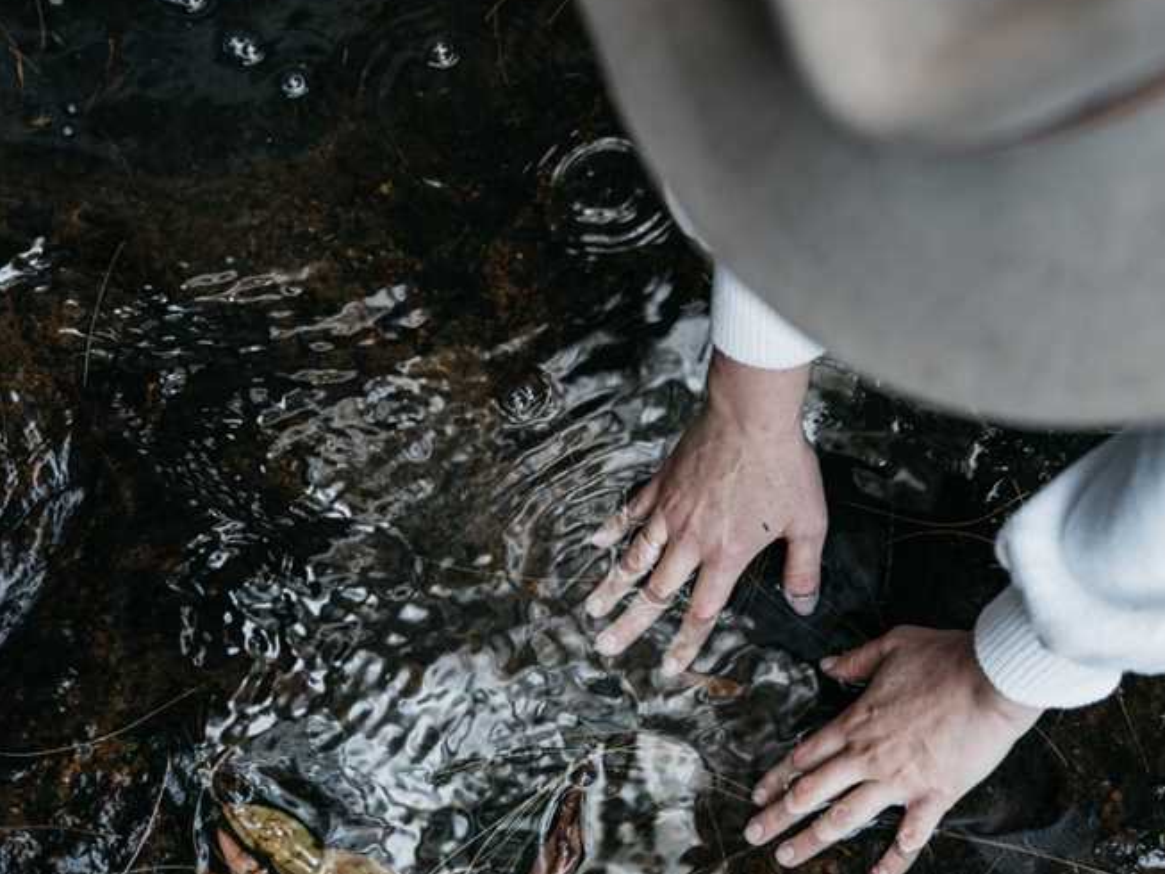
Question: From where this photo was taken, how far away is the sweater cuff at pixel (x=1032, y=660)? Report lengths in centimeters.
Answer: Around 110.4 cm

